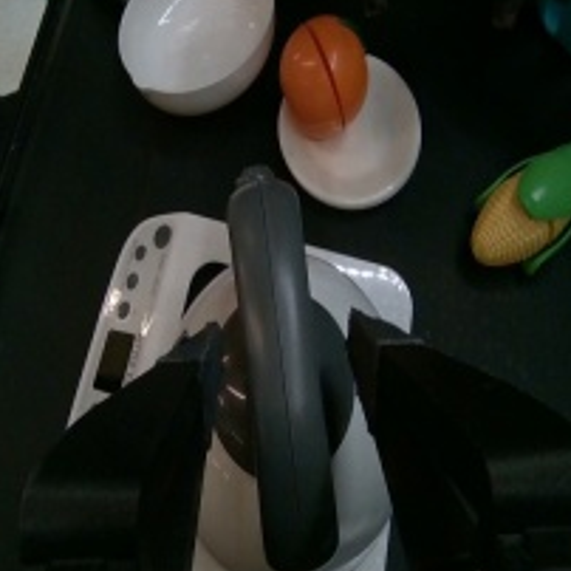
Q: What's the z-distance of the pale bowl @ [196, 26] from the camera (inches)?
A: Estimated at 12.8 in.
